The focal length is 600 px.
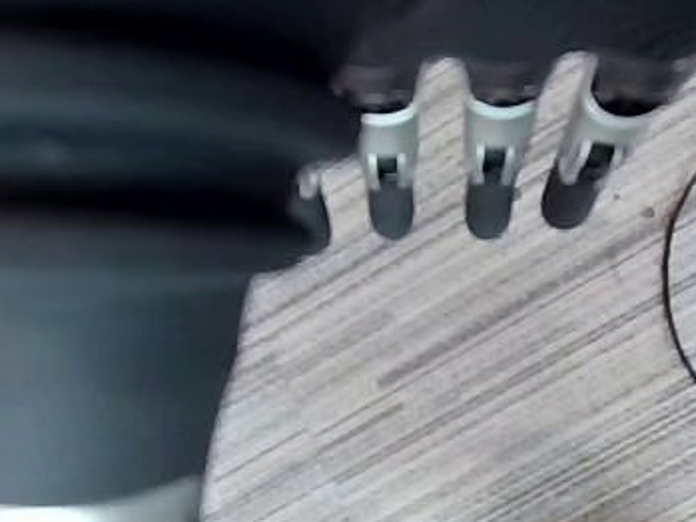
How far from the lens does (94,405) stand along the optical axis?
8.9cm

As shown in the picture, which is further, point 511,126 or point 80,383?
point 511,126

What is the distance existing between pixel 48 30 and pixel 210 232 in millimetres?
26

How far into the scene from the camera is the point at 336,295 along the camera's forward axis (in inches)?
24.06

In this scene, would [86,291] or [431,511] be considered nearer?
[86,291]

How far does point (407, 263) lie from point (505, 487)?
0.234m

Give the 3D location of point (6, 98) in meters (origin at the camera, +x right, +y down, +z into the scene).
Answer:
(-0.037, -0.017, 0.073)

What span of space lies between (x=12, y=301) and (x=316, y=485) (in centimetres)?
52.3

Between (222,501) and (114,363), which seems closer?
(114,363)

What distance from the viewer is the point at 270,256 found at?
8.6cm

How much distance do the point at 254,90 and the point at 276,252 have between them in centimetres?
2.1

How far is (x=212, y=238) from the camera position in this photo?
0.265 feet

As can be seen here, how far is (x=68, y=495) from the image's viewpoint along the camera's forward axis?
0.092m

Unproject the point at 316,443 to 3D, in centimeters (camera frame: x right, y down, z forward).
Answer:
(-3.2, 17.7, 56.9)

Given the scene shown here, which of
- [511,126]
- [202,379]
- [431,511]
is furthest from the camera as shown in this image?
[431,511]

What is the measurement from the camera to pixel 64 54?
0.070 m

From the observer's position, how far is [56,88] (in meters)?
0.072

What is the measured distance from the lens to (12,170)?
76 mm

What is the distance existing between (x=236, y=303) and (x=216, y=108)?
0.101 ft

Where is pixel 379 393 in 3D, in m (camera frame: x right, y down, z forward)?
(0.030, 0.127, 0.566)

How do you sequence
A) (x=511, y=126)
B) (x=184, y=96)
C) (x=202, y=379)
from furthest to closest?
1. (x=511, y=126)
2. (x=202, y=379)
3. (x=184, y=96)

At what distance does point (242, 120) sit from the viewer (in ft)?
0.257
